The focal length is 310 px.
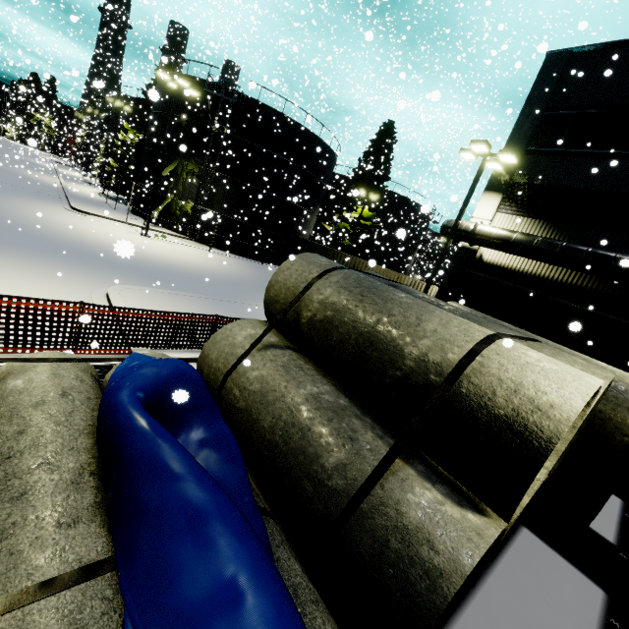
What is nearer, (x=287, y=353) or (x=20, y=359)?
(x=20, y=359)

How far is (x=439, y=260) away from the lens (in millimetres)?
14938

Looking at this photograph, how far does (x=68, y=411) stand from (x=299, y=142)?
2908 cm

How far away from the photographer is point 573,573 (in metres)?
5.88

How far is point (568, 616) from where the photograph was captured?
4953 mm

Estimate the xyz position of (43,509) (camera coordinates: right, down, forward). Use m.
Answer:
(-1.81, 1.30, 2.10)

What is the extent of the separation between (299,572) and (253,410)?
2827 millimetres

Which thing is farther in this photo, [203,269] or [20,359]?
[203,269]

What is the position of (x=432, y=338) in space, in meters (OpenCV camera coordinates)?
(1.63, 0.33, 4.34)

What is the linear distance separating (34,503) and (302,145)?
3014cm

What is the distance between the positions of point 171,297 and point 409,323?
9.92 meters

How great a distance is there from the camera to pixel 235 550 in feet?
5.93

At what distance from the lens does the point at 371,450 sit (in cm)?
403

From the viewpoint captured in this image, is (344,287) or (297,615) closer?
(297,615)

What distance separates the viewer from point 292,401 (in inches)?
190

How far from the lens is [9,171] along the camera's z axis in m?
28.8

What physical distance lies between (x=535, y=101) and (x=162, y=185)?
26.4 meters

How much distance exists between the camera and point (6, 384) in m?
3.14

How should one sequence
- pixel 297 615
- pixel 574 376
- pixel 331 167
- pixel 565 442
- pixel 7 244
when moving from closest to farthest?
pixel 297 615 < pixel 574 376 < pixel 565 442 < pixel 7 244 < pixel 331 167

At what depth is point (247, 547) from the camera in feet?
6.06

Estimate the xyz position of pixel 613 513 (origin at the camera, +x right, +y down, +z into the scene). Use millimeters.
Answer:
(8096, 5384, 8508)

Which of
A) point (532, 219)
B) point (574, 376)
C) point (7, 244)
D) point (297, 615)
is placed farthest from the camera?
point (532, 219)

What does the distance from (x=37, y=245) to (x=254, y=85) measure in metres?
11.3
